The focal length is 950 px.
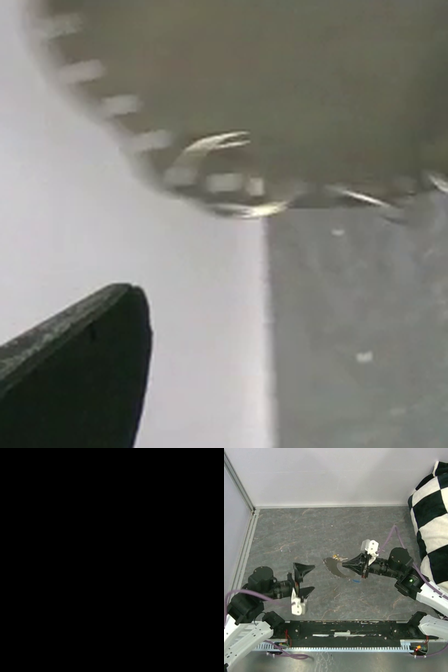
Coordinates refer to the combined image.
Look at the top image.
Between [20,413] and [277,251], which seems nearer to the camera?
[20,413]

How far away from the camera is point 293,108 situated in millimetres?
203

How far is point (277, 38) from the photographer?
7.97 inches

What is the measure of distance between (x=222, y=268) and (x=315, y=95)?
0.633 metres

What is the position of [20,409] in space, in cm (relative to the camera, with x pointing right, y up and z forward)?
(-2.1, -2.0, 11.2)

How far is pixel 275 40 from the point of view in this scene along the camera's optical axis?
7.96 inches

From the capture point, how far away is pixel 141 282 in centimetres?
80.6

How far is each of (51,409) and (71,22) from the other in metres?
0.095

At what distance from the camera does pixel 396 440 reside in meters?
0.613

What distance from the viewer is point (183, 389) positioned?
2.610 ft

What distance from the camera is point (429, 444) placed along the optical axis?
0.578 m

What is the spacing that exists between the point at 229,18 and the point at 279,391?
59.8cm

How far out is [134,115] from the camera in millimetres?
195

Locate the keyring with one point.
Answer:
[365, 106]

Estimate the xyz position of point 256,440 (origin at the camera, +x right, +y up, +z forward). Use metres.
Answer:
(0.030, -0.177, 0.797)
